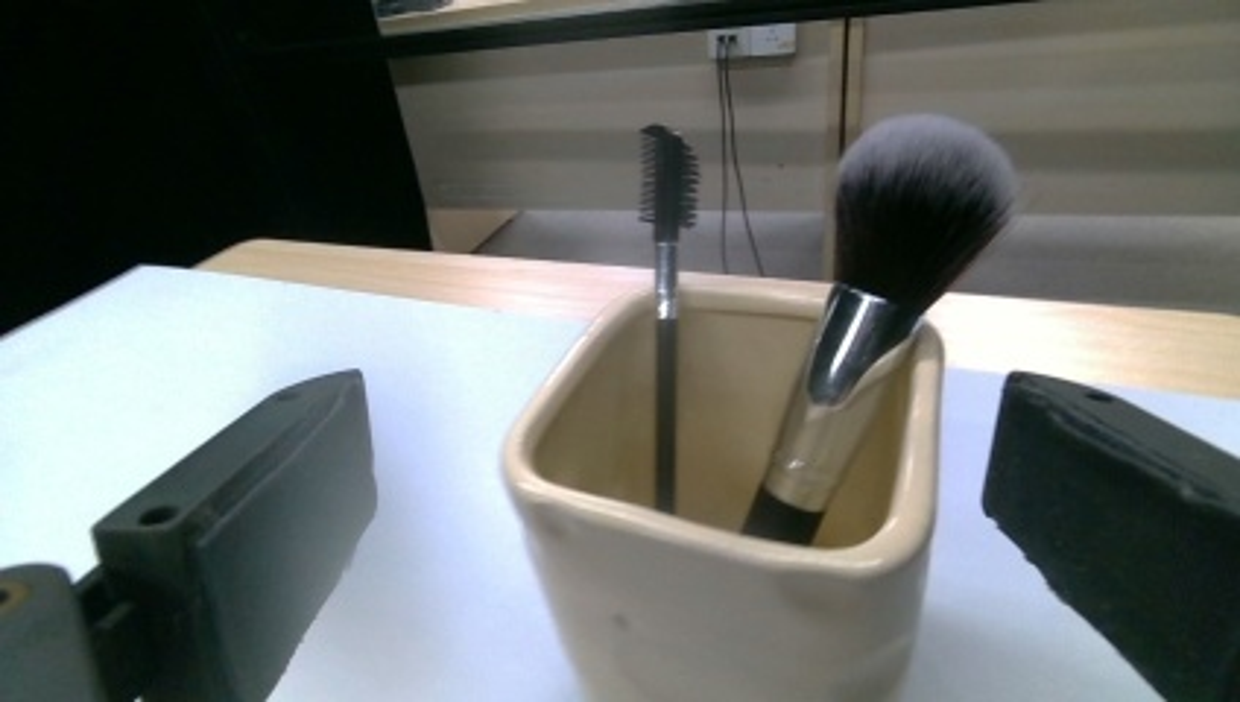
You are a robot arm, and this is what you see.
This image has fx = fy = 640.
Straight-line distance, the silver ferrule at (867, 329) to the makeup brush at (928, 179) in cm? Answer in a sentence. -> It's about 3.2 cm.
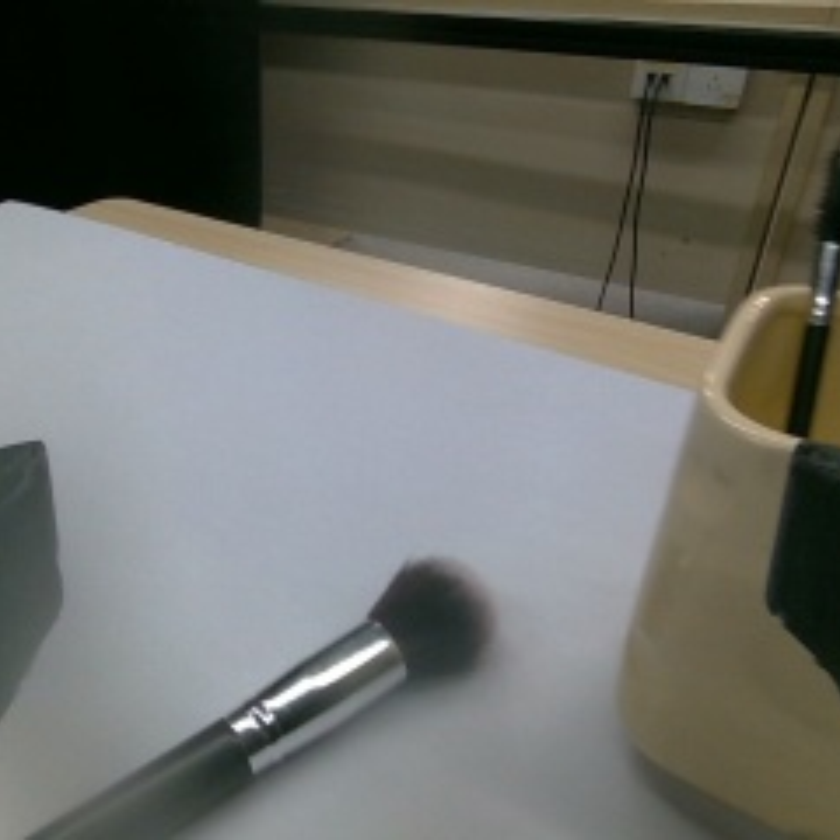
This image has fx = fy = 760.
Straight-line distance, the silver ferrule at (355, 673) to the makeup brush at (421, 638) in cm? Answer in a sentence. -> It's about 2.2 cm.
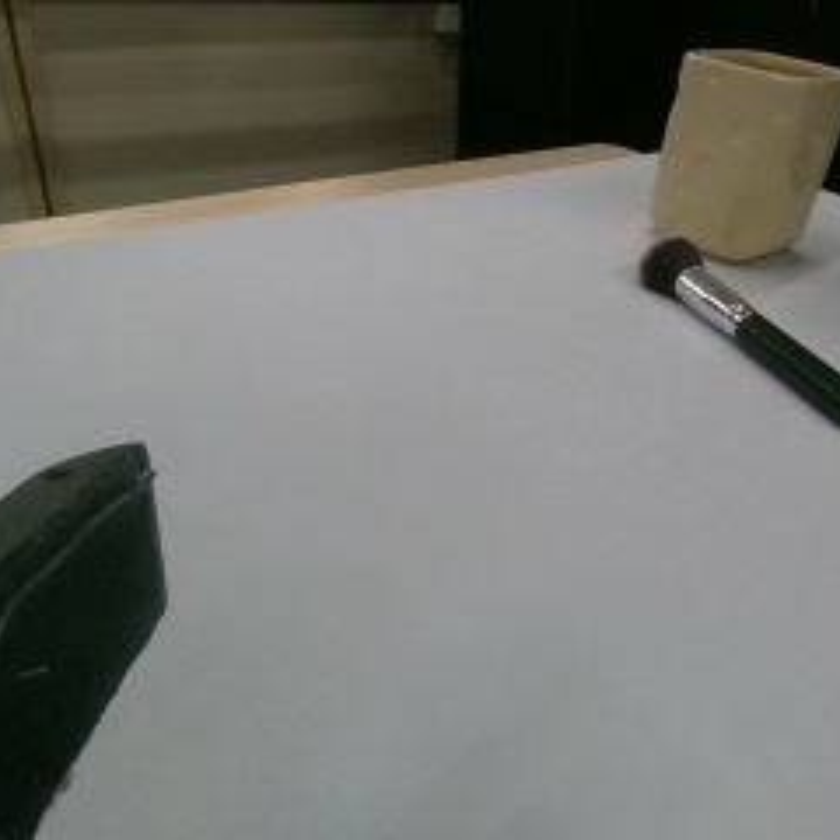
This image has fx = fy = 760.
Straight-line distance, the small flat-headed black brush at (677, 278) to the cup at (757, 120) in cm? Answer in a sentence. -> It's about 10.4 cm.
